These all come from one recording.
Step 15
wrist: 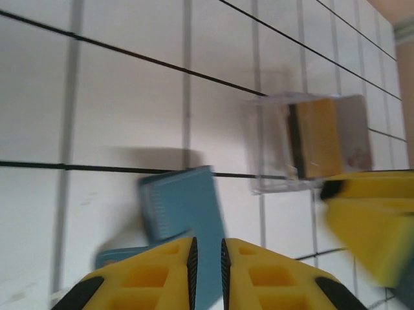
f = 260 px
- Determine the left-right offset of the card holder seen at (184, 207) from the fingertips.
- left by 1.8 centimetres
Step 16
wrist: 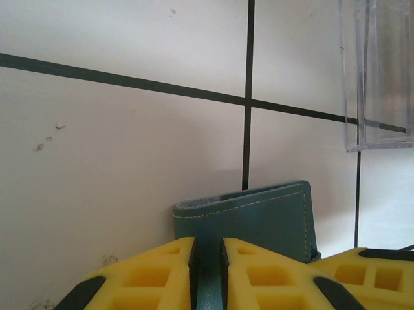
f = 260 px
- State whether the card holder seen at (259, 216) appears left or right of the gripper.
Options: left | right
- right
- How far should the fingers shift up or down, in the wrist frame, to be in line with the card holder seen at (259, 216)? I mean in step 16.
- up by 0.1 centimetres
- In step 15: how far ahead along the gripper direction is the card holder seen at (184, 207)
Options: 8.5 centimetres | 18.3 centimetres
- 8.5 centimetres
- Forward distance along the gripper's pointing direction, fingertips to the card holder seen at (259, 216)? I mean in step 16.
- 1.7 centimetres
